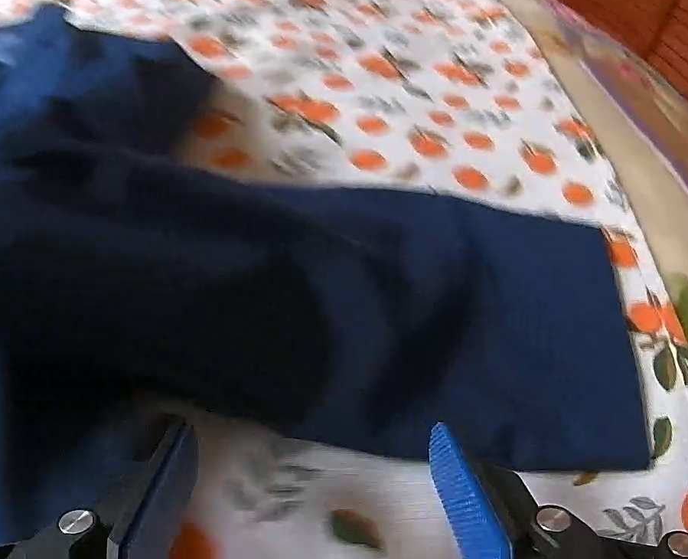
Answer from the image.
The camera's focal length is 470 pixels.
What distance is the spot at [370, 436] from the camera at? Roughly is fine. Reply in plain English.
Looking through the camera, the spot at [370, 436] is about 15 cm away.
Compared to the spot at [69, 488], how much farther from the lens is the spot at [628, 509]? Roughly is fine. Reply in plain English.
Relative to the camera, the spot at [628, 509] is deeper than the spot at [69, 488] by 4 cm.
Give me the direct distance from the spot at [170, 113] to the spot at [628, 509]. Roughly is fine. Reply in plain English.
The spot at [170, 113] and the spot at [628, 509] are 28 cm apart.
